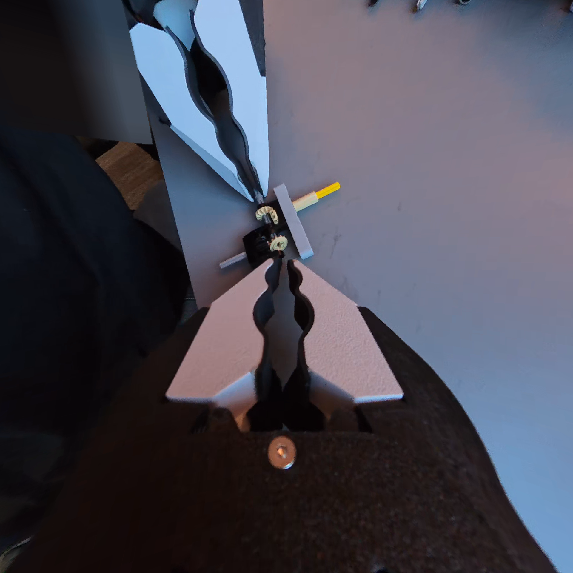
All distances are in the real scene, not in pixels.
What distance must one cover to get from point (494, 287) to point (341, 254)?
80 mm

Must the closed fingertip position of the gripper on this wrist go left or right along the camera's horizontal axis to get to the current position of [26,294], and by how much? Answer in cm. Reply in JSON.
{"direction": "left", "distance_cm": 21.5}

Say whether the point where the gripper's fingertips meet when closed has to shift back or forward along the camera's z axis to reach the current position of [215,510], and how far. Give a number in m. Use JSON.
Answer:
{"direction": "back", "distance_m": 0.110}

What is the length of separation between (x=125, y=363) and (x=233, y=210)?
0.231 meters

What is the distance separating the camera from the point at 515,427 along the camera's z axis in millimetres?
112

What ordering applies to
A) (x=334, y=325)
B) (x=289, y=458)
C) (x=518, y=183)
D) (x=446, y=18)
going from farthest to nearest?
(x=446, y=18)
(x=518, y=183)
(x=334, y=325)
(x=289, y=458)

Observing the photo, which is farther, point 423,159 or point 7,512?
point 7,512

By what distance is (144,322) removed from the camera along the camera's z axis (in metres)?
0.278

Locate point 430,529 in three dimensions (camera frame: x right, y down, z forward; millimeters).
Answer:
(24, 40, 40)

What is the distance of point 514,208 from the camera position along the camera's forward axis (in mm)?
125

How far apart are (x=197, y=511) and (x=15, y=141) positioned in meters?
0.311

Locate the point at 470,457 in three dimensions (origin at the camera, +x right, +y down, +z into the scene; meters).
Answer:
(0.040, 0.037, 0.052)

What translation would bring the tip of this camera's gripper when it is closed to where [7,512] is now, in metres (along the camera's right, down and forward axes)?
(-0.313, 0.269, 0.117)

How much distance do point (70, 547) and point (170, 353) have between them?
43mm

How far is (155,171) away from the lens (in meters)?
1.279

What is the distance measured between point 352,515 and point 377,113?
0.197 m

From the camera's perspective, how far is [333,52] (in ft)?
0.573

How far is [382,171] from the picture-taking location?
15.0 cm

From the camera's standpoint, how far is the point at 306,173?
167 mm

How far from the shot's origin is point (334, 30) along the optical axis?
177 millimetres

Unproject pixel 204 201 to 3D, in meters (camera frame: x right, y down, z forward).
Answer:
(-0.066, -0.068, 0.192)

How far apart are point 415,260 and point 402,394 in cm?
9.4

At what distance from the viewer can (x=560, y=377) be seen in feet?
0.360

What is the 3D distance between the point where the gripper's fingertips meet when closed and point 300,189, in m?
0.055

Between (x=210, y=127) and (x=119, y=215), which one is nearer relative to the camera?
(x=210, y=127)

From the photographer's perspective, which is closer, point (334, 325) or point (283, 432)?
point (283, 432)

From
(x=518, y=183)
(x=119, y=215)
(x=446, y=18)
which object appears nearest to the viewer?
(x=518, y=183)
